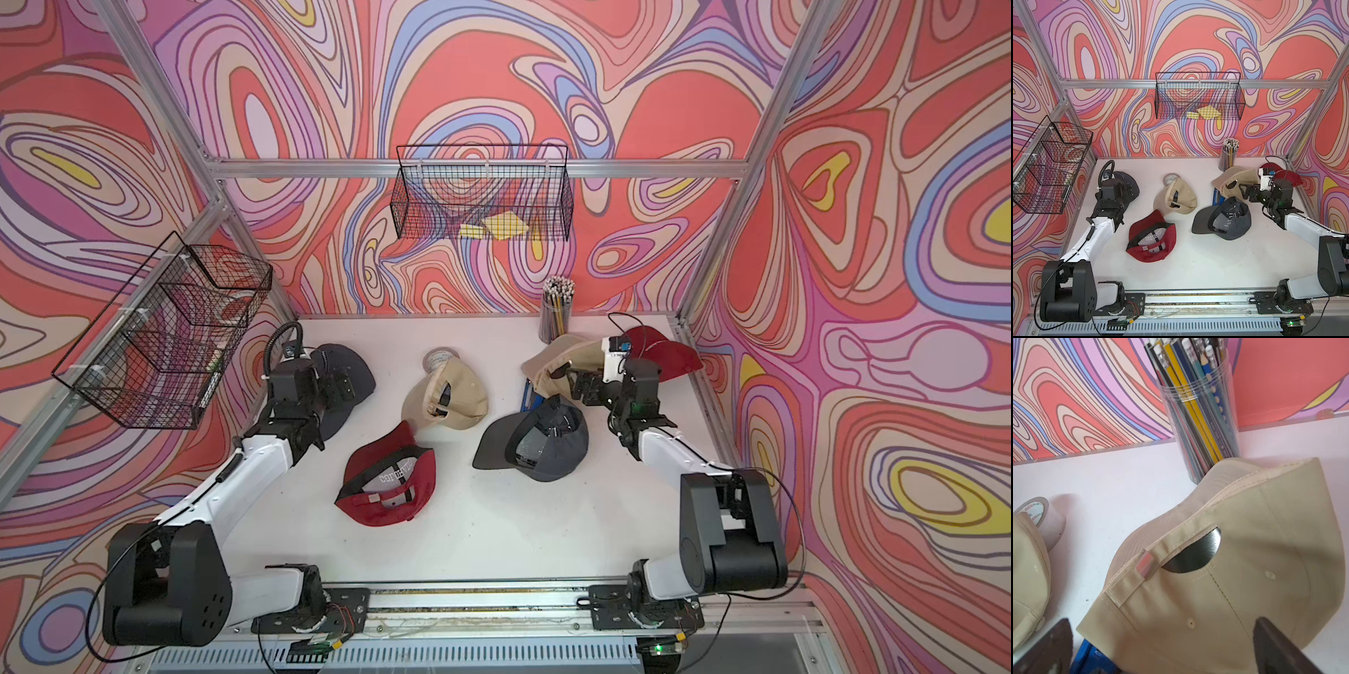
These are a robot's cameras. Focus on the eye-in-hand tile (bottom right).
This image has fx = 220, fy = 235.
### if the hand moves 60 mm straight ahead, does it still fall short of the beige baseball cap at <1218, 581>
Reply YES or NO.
YES.

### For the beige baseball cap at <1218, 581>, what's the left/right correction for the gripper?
Right 55 mm.

